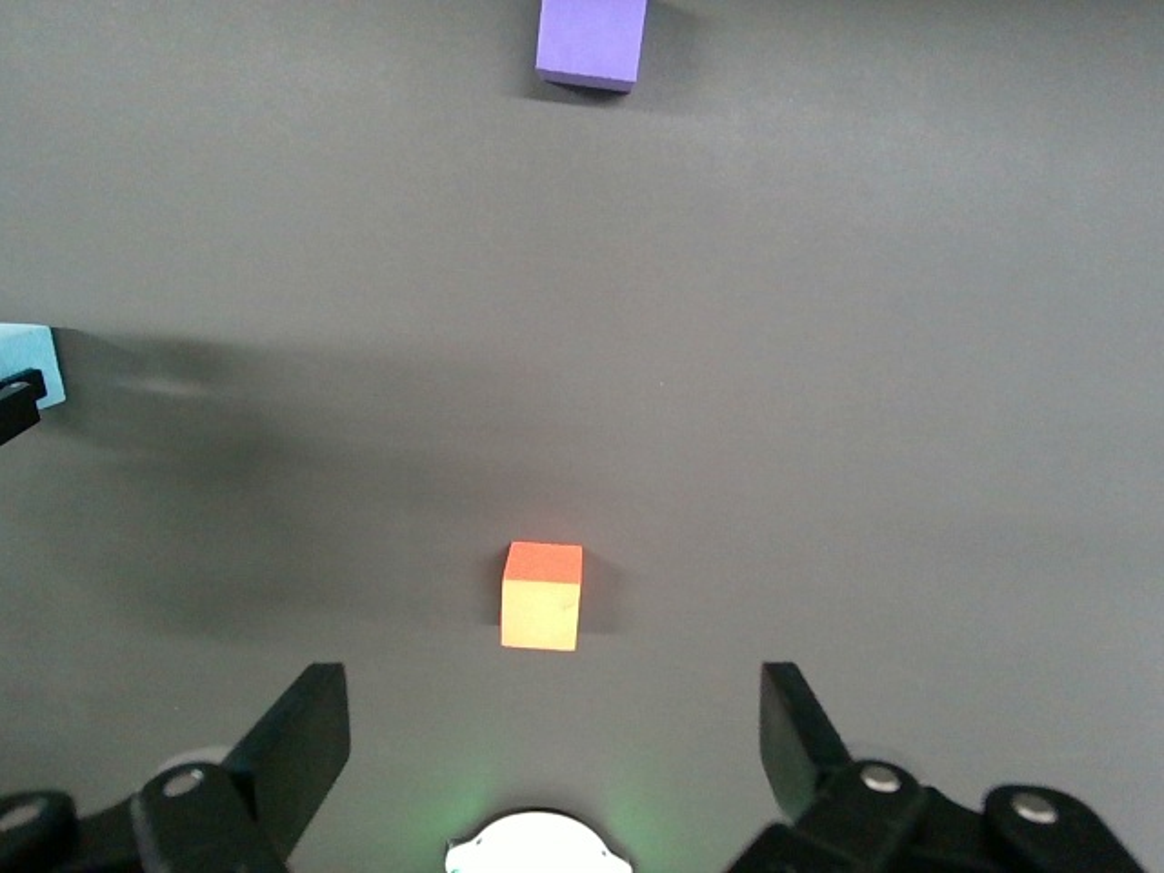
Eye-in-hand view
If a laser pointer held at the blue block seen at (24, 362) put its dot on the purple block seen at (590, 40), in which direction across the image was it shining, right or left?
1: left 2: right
2
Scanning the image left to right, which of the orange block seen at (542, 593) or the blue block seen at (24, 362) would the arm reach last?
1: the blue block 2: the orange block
2
